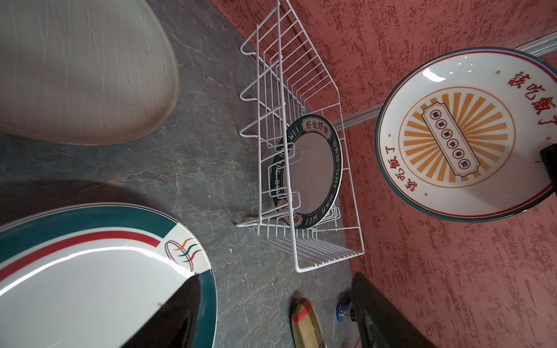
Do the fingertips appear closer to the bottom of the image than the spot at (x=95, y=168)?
yes
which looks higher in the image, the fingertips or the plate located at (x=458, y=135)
the plate located at (x=458, y=135)
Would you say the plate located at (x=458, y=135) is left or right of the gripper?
right
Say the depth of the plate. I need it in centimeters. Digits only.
26.1
